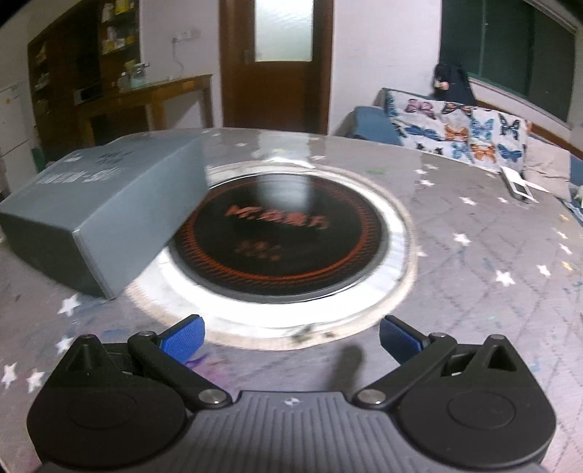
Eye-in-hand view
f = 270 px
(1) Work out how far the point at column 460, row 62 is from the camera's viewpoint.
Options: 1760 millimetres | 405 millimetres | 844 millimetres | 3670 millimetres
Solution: 1760 millimetres
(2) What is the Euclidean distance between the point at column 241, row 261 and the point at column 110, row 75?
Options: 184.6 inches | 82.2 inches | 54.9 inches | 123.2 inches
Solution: 123.2 inches
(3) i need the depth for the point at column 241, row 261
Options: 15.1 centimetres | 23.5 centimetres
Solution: 23.5 centimetres
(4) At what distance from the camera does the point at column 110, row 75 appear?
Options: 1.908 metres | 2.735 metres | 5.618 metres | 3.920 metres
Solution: 1.908 metres
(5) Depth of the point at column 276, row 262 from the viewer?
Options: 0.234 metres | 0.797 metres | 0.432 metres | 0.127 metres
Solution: 0.234 metres
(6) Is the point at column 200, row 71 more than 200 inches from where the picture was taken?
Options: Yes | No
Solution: No
